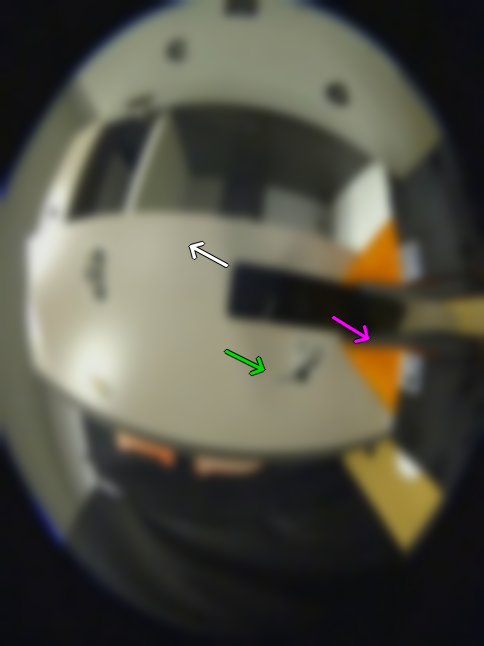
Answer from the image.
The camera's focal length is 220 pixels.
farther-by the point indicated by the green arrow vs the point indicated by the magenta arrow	2 inches
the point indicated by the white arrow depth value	5 inches
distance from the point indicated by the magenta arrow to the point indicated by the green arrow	3 inches
